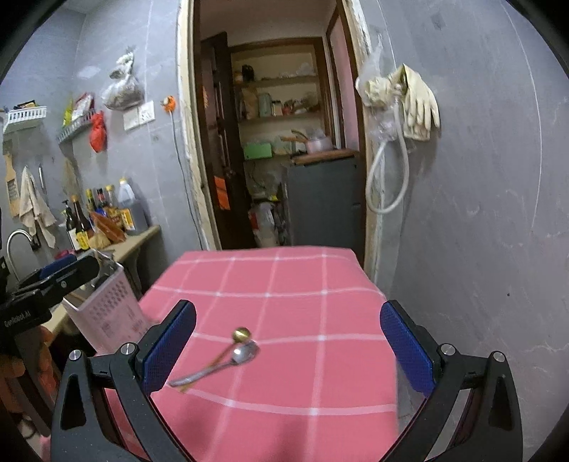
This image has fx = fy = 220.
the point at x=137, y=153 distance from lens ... 733 millimeters
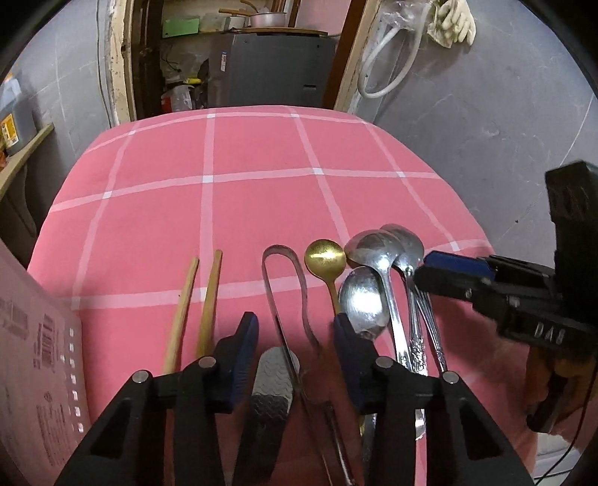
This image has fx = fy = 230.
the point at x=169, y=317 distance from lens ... 116 millimeters
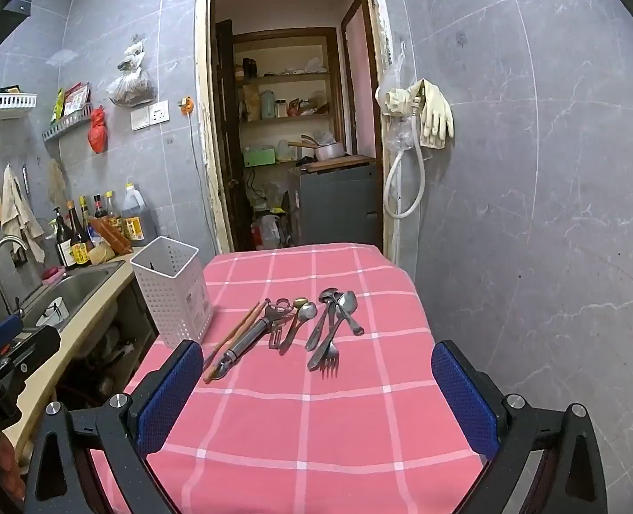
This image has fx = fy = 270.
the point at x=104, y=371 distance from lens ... 732 millimeters
